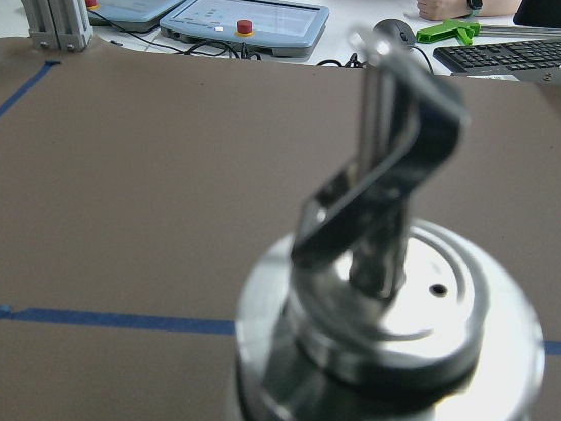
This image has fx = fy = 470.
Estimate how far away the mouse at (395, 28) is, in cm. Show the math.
Real size: about 8.3 cm
Opposite edges: (381, 21), (416, 39)
Apparent size = sqrt((416 - 381)^2 + (39 - 21)^2) = 39 px
Depth = focal length * real size / apparent size = 470 * 8.3 / 39 = 100.0 cm
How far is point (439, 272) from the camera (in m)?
0.162
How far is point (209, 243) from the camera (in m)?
0.356
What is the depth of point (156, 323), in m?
0.298
